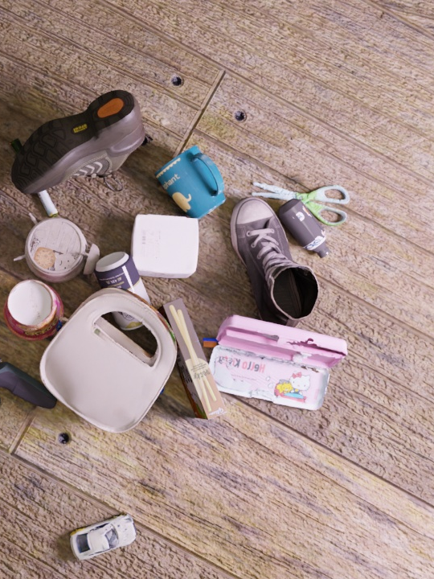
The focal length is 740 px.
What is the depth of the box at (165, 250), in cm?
121.9
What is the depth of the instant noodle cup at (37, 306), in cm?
115.1
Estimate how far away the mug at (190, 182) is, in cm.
120.1
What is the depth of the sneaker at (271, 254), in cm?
118.9
